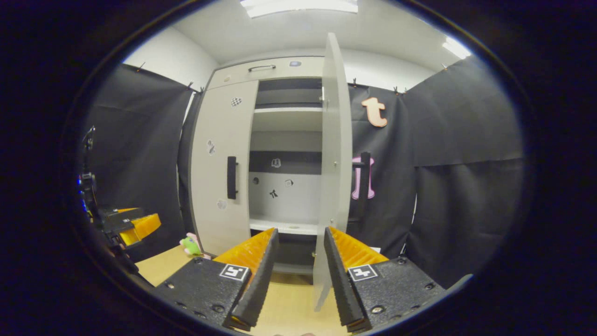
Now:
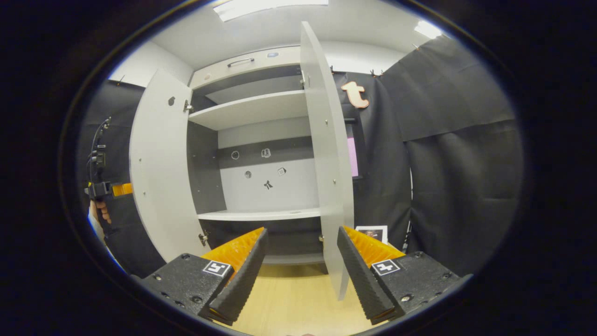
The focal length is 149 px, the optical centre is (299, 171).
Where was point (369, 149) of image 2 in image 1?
[379, 170]
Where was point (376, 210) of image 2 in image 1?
[375, 230]
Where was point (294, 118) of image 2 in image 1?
[308, 132]
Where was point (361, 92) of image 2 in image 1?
[381, 110]
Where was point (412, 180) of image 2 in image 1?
[415, 206]
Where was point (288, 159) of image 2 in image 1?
[297, 173]
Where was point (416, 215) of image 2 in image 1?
[412, 239]
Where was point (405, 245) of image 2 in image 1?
hidden
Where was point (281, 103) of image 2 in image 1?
[297, 117]
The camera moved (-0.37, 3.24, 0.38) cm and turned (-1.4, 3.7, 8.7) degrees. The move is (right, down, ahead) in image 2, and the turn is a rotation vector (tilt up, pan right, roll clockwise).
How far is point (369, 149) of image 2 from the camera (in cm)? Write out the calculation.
In image 1: (379, 170)
Lens distortion: too large to triangulate
Depth by eye ≈ 50.9 cm
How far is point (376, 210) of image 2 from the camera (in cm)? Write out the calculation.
In image 1: (375, 230)
Lens distortion: too large to triangulate
Depth by eye ≈ 52.0 cm
